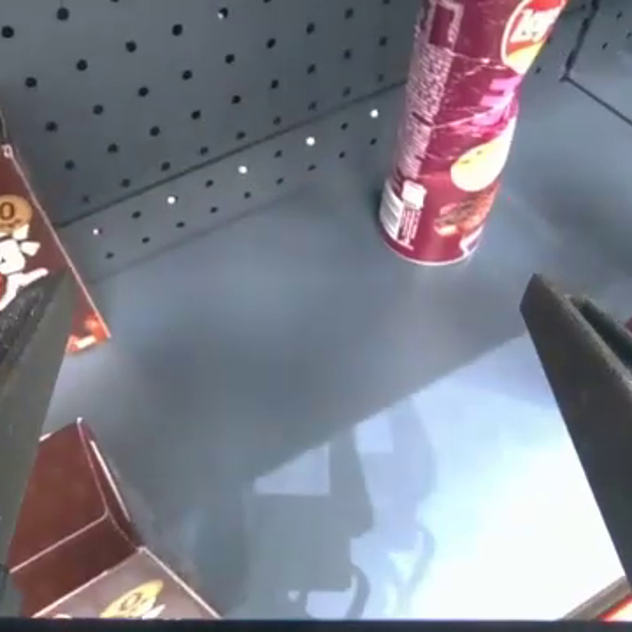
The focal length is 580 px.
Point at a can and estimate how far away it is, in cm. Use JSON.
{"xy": [478, 35], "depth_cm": 23.4}
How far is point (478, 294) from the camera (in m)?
0.345
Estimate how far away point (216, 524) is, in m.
0.284
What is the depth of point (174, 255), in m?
0.382
